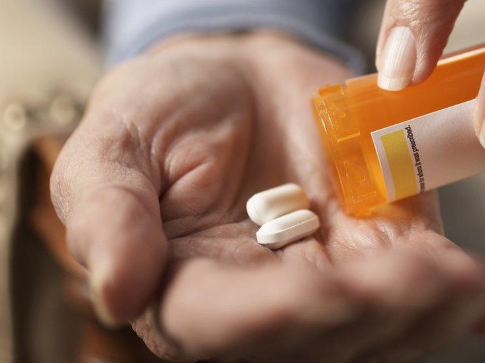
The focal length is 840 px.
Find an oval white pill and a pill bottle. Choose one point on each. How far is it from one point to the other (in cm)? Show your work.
Oval white pill: at (288, 229), depth ~ 21.6 cm
Pill bottle: at (408, 131), depth ~ 21.5 cm
Offset in the image plane ~ 4.0 cm
Depth offset = 21.6 - 21.5 = 0.1 cm
Total distance = sqrt(offset in the image plane**2 + depth offset**2) = sqrt(4.0**2 + 0.1**2) = 4.0 cm
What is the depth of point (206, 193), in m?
0.224
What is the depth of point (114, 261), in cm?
17.5
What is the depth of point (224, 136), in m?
0.244
